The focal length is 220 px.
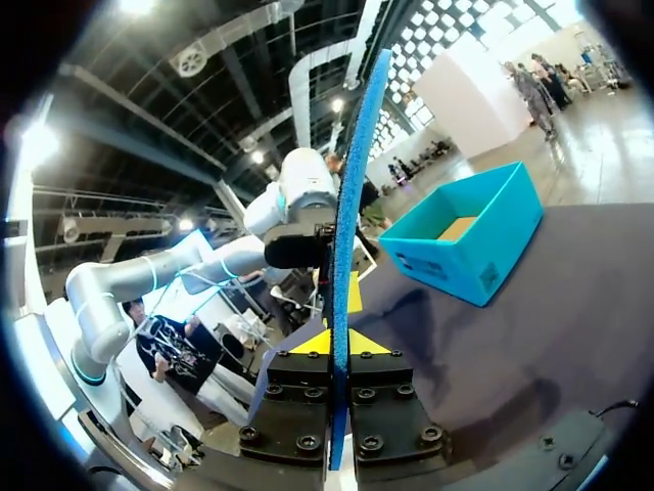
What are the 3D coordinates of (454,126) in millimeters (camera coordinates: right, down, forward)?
(3054, -3395, 4530)

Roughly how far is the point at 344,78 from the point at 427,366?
7533 mm

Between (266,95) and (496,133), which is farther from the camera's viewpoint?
(266,95)

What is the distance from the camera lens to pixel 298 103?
4.898 metres

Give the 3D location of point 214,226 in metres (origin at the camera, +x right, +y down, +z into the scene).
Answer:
(-4.358, -0.860, 6.420)

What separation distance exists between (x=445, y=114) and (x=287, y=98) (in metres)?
4.417

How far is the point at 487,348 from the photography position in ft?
0.792

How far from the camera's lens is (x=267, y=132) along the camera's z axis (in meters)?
5.484

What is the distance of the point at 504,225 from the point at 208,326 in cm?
364.2

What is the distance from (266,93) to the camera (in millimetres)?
4317

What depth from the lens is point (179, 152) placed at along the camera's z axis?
3846 millimetres

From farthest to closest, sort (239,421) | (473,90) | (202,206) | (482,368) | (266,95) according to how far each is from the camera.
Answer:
1. (202,206)
2. (266,95)
3. (473,90)
4. (239,421)
5. (482,368)

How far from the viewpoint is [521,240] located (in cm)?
32.0

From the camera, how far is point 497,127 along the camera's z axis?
3575 millimetres

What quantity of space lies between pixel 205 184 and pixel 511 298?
7.213 m

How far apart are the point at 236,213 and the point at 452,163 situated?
6681 millimetres

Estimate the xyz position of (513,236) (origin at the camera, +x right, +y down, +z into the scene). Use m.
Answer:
(0.327, -0.028, 0.313)

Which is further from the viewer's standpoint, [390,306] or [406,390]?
[390,306]

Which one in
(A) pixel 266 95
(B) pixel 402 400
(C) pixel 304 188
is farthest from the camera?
(A) pixel 266 95

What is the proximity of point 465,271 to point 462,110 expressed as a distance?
5.958 metres

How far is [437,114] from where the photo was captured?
4672 mm

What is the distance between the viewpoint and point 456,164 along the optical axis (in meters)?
5.158
